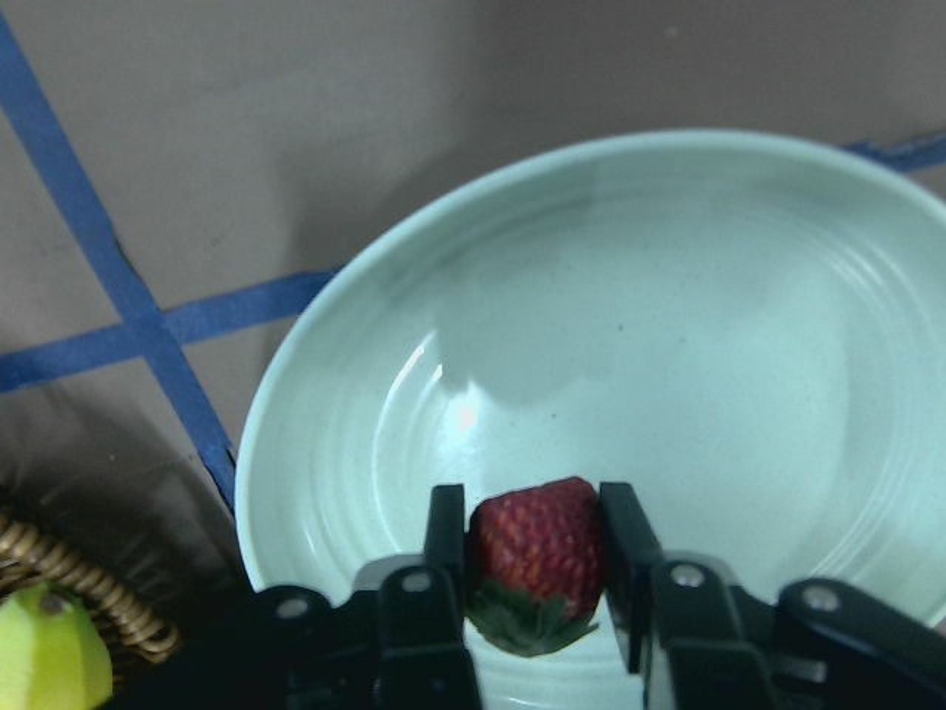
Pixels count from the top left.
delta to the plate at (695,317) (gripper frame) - right by 2in, up by 2in and forward by 1in
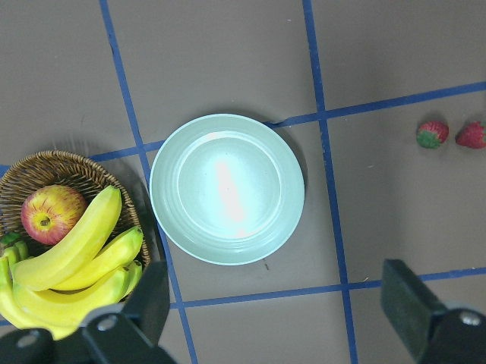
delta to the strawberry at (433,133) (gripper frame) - right by 7in, up by 2in and forward by 10in
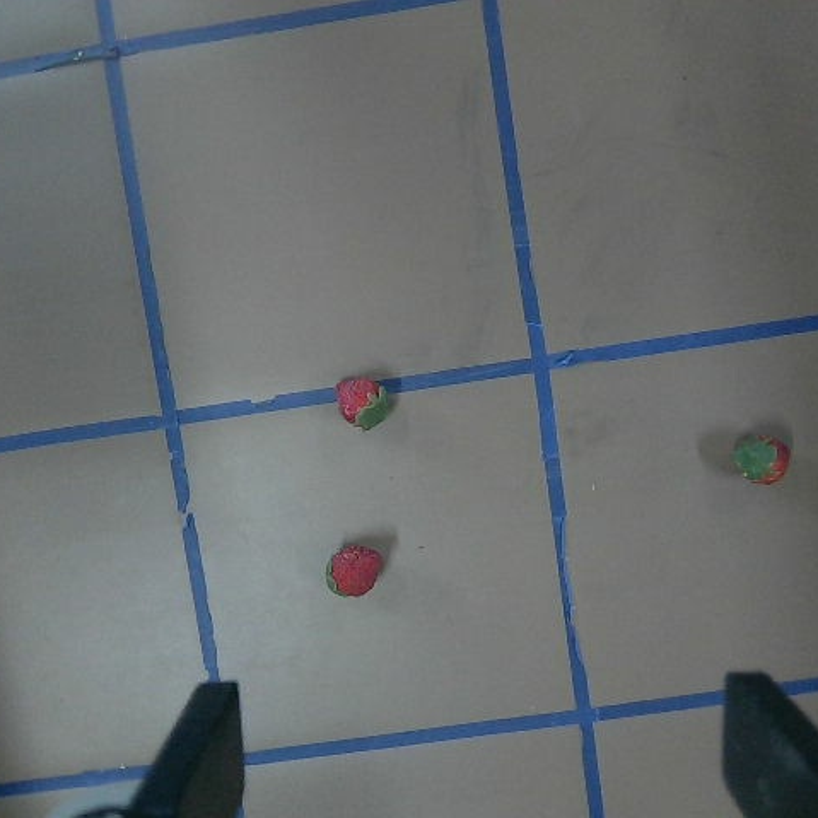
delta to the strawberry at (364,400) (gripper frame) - left by 2in, up by 1in and forward by 13in
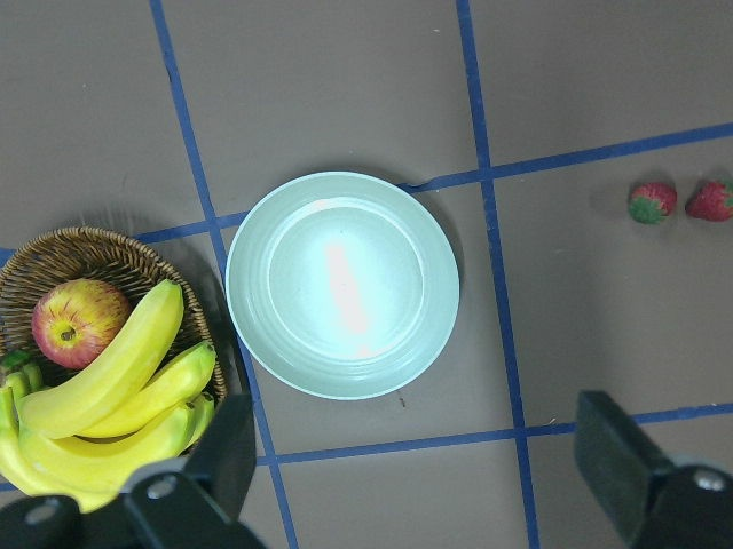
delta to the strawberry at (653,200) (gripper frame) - right by 7in, up by 2in and forward by 10in
